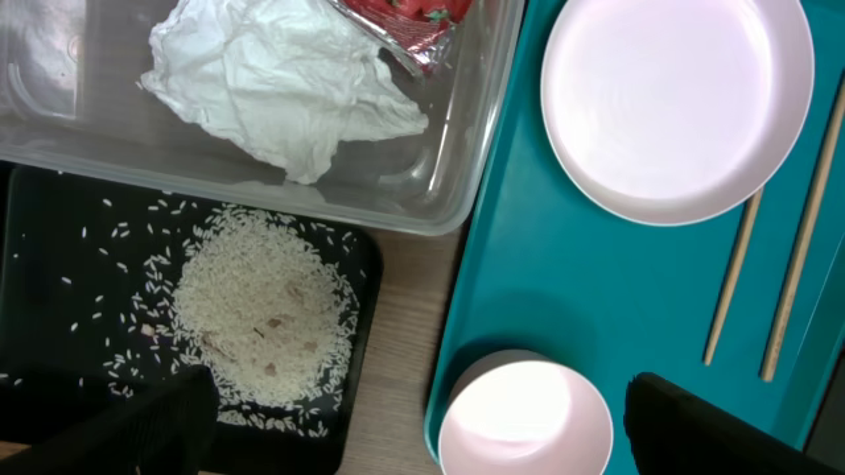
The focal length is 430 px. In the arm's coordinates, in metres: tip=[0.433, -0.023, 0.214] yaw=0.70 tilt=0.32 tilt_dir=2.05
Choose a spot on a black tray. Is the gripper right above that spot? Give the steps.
Black tray: pixel (48, 356)
Going straight down, the gripper lands at: (400, 243)
Offset right in the image ~ -0.255 m
Offset up in the image ~ -0.084 m
Image right, in the arm's axes = (cos(yaw), sin(yaw)) = (cos(0.70), sin(0.70)) = (0.765, 0.644)
Image up, in the arm's axes = (-sin(yaw), cos(yaw)) = (-0.644, 0.765)
Move = offset right * image right + offset up * image up = -0.255 * (0.765, 0.644) + (-0.084) * (-0.644, 0.765) = (-0.141, -0.228) m
Target = tip + move = (0.433, -0.023) + (-0.141, -0.228) = (0.292, -0.251) m
Length of the move = sqrt((-0.141)**2 + (-0.228)**2) = 0.268 m
Lined up (within 0.02 m)? 0.268 >= 0.02, so no
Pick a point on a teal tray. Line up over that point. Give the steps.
Teal tray: pixel (588, 288)
Going straight down, the gripper lands at: (400, 243)
Offset right in the image ~ 0.142 m
Offset up in the image ~ -0.033 m
Image right, in the arm's axes = (cos(yaw), sin(yaw)) = (cos(0.70), sin(0.70)) = (0.765, 0.644)
Image up, in the arm's axes = (-sin(yaw), cos(yaw)) = (-0.644, 0.765)
Move = offset right * image right + offset up * image up = 0.142 * (0.765, 0.644) + (-0.033) * (-0.644, 0.765) = (0.130, 0.066) m
Target = tip + move = (0.433, -0.023) + (0.130, 0.066) = (0.563, 0.043) m
Length of the move = sqrt(0.130**2 + 0.066**2) = 0.146 m
Lined up before moving (within 0.02 m)? 0.146 >= 0.02, so no
